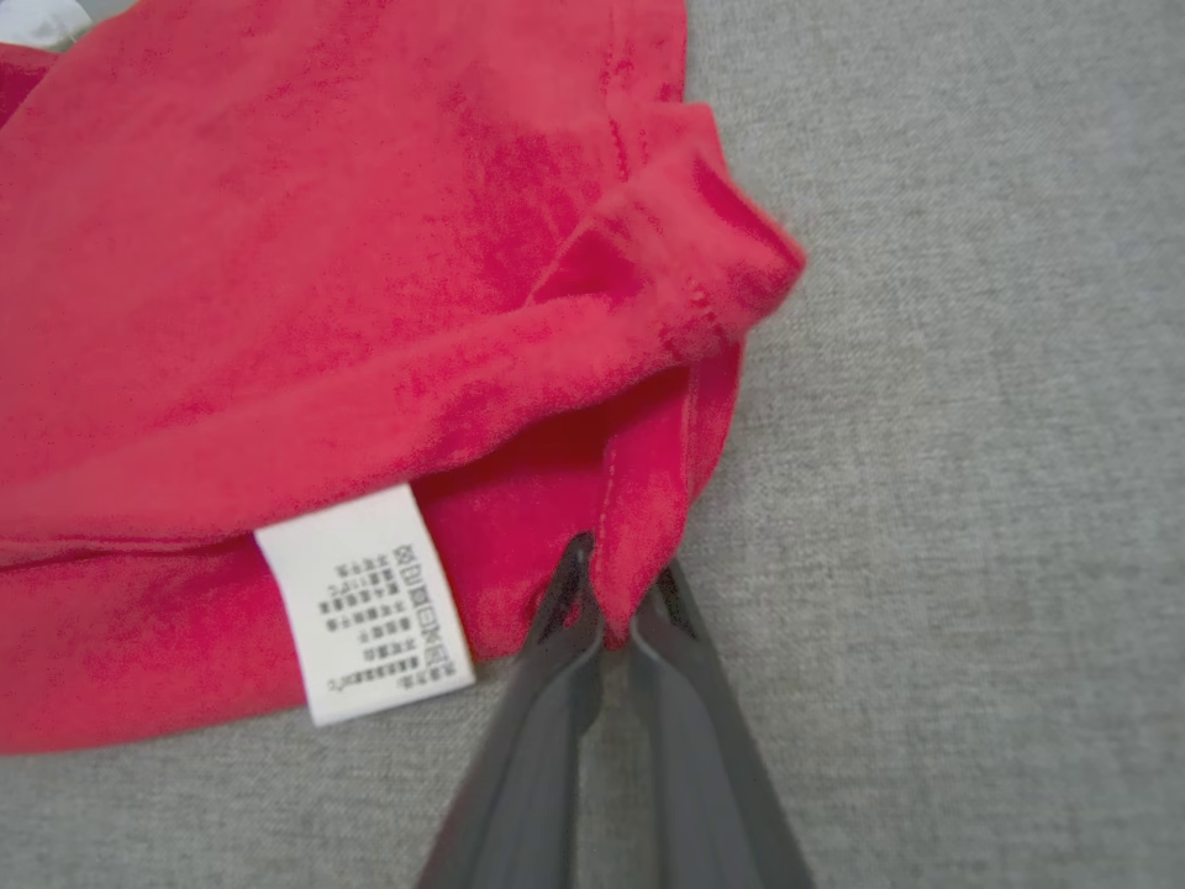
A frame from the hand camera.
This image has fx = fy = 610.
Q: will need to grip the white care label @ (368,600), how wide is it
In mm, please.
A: Around 24 mm
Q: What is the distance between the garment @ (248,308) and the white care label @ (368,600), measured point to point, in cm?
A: Around 7.9 cm
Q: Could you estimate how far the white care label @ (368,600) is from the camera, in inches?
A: Around 3.4 in
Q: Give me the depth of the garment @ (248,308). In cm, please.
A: Around 12.9 cm
